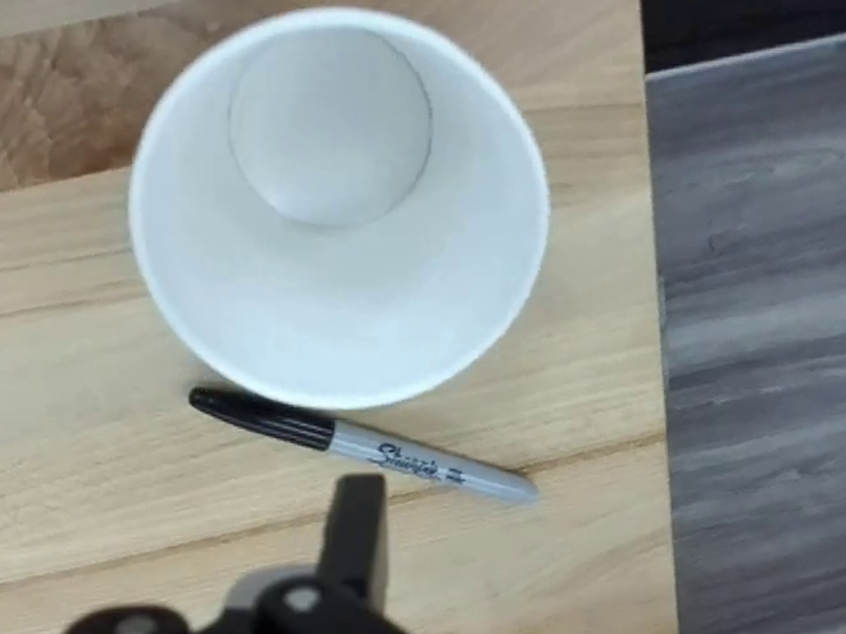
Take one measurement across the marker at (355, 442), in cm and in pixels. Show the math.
Physical size ≈ 13.6 cm
Opposite edges: (190, 396), (537, 494)
Size in the image = sqrt((537 - 190)^2 + (494 - 396)^2) = 361 px
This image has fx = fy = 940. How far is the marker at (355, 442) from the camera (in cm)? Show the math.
Depth = focal length * physical size / size in the image = 940 * 13.6 / 361 = 35.4 cm
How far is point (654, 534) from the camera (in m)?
0.40
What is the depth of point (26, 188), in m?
0.29
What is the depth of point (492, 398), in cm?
35.4
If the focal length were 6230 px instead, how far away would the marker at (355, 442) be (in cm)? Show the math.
Depth = focal length * physical size / size in the image = 6230 * 13.6 / 361 = 234.7 cm
